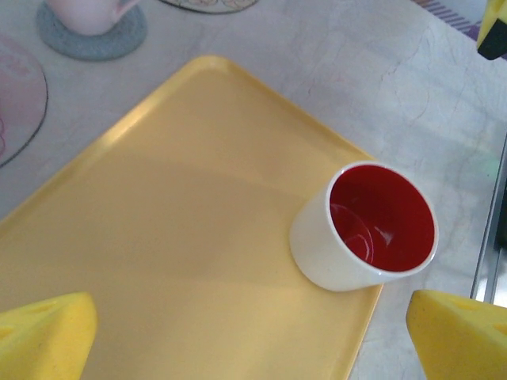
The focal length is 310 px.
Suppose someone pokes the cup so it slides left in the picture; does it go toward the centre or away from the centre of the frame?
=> toward the centre
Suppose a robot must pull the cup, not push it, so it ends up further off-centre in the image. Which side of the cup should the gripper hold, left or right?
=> right
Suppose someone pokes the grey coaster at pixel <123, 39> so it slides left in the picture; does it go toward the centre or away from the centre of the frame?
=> away from the centre
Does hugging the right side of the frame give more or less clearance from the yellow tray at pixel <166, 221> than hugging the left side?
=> more
